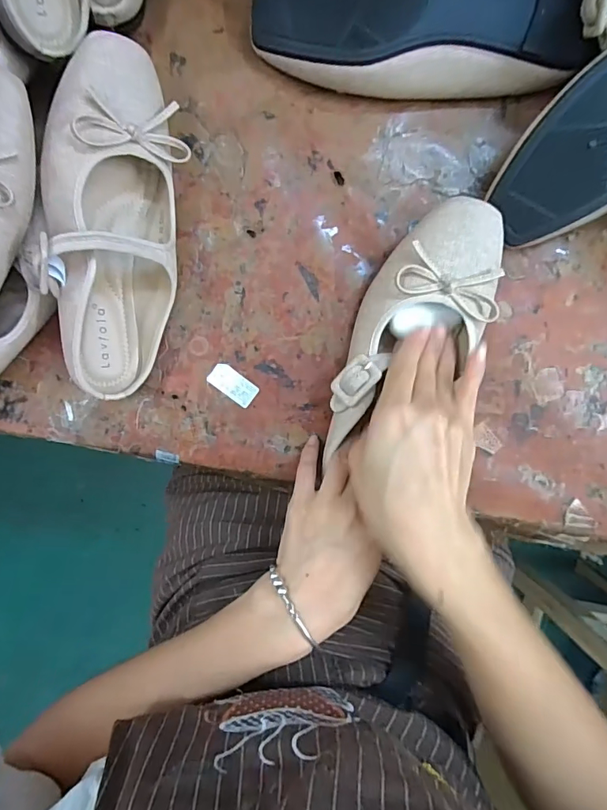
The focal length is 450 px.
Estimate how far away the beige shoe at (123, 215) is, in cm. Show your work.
Opposite edges: (128, 38), (89, 395)
Real span parallel to the image plane ≈ 25.9 cm
Span in pixels = sqrt((128 - 89)^2 + (395 - 38)^2) = 359 px
Depth = focal length * real span / span in pixels = 450 * 25.9 / 359 = 32.5 cm
